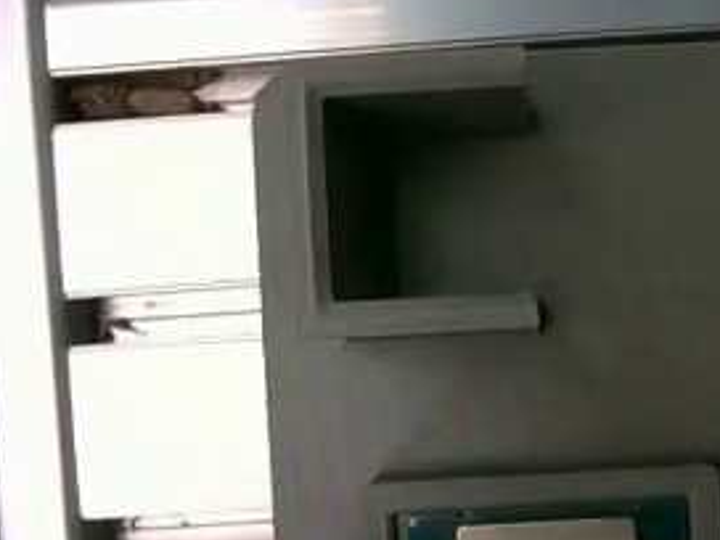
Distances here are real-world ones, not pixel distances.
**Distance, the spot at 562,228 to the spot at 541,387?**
It comes to 0.028 m.

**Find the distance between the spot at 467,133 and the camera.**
The camera is 0.176 m from the spot at 467,133.

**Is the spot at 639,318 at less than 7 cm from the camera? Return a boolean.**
false

